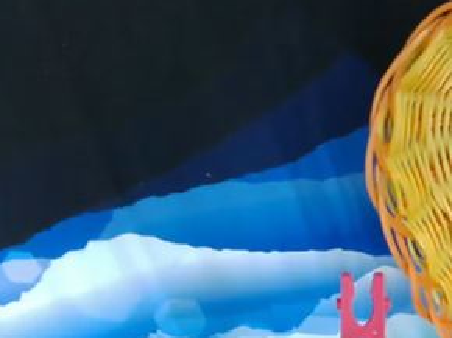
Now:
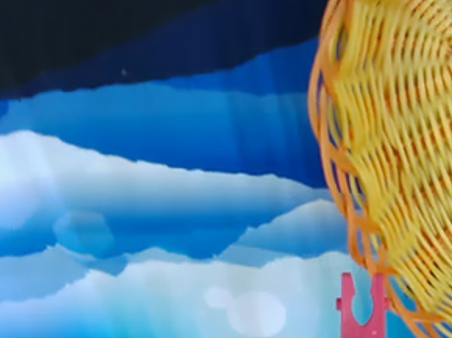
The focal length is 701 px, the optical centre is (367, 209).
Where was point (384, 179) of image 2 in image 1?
[438, 240]
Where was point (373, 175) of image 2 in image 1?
[428, 237]
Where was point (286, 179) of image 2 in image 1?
[351, 252]
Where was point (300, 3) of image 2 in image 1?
[349, 99]
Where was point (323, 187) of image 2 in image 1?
[385, 254]
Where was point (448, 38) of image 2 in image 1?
out of view
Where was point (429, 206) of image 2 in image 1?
out of view
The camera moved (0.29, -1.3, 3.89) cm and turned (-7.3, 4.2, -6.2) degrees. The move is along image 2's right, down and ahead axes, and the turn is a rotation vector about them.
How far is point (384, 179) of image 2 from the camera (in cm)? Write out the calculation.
In image 1: (438, 240)
Lens distortion: small
With the camera's turn undone = (438, 240) rotated by (7.3, -4.2, 6.2) degrees = (388, 155)
Shift in y = 155 − 179 = -24 px
Pixels from centre = 155 − 209 = -54 px
Depth = (focal length × move down − pixels from centre × move ahead) / shift = (701 × (-1.3) − (-54) × 3.89) / (-24) = (-911.3 − (-210.06)) / (-24) = -701.24 / (-24) = 29.2 cm
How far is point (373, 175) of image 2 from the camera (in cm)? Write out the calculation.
In image 1: (428, 237)
Lens distortion: small
With the camera's turn undone = (428, 237) rotated by (7.3, -4.2, 6.2) degrees = (378, 151)
Shift in y = 151 − 175 = -24 px
Pixels from centre = 151 − 209 = -58 px
Depth = (focal length × move down − pixels from centre × move ahead) / shift = (701 × (-1.3) − (-58) × 3.89) / (-24) = (-911.3 − (-225.62)) / (-24) = -685.68 / (-24) = 28.6 cm
